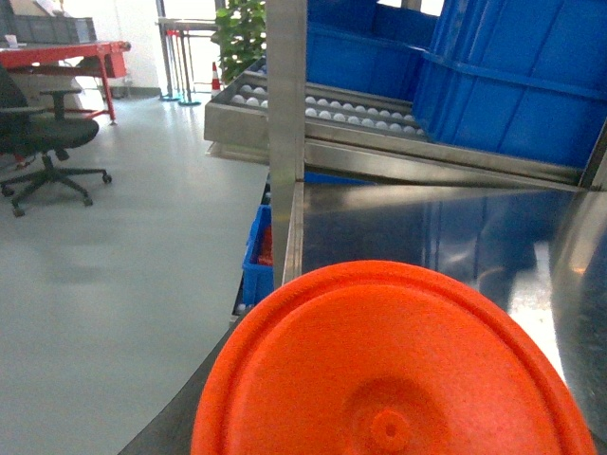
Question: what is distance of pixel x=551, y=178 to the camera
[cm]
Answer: It's about 78.6 cm away.

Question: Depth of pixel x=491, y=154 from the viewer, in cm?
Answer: That's 77.5 cm.

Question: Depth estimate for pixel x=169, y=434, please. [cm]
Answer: That's 7.1 cm.

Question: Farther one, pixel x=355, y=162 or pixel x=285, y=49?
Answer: Pixel x=355, y=162.

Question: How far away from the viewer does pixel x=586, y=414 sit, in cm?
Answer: Roughly 31.4 cm from the viewpoint.

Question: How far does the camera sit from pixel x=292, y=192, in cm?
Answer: Pixel x=292, y=192 sits about 74.2 cm away.

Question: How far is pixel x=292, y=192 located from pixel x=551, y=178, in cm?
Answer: Close to 53.8 cm.

